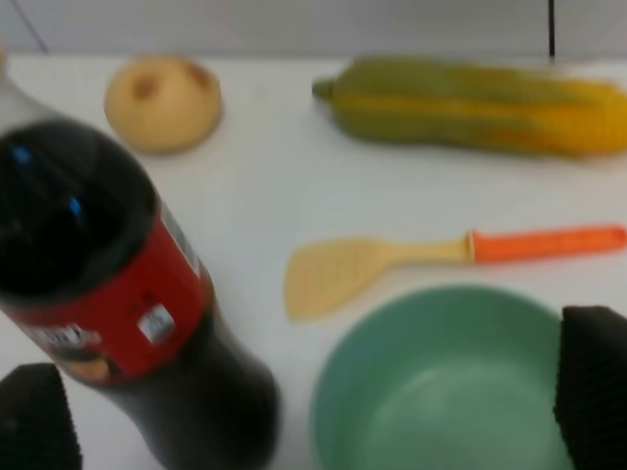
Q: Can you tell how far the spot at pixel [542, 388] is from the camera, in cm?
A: 33.1 centimetres
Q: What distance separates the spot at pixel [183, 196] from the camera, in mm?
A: 481 millimetres
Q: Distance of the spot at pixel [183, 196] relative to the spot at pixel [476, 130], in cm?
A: 18.3 centimetres
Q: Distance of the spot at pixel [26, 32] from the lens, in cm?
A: 60.8 centimetres
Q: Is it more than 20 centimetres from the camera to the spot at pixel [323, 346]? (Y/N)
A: Y
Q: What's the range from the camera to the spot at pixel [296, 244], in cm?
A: 43.2 centimetres
